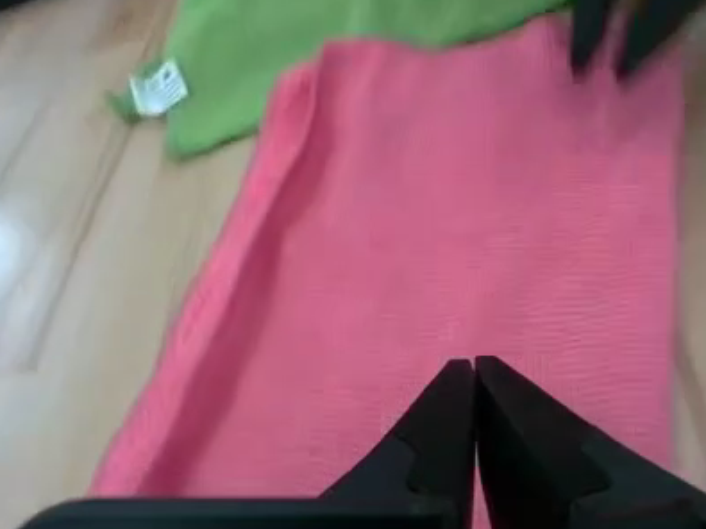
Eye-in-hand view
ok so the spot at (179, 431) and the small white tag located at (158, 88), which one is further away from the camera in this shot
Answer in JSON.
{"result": "small white tag located at (158, 88)"}
